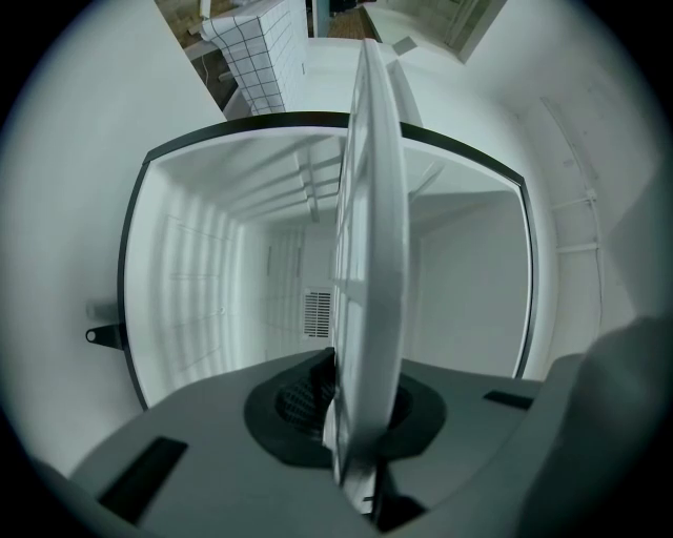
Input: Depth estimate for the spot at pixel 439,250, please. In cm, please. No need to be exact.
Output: 25 cm
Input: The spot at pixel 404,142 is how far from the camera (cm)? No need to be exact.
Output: 10 cm
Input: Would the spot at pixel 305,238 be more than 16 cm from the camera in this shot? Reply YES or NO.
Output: YES
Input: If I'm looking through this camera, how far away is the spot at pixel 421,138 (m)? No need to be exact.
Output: 0.10 m
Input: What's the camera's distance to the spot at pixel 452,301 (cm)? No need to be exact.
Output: 21 cm
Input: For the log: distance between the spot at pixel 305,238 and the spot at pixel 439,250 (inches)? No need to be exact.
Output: 10 in
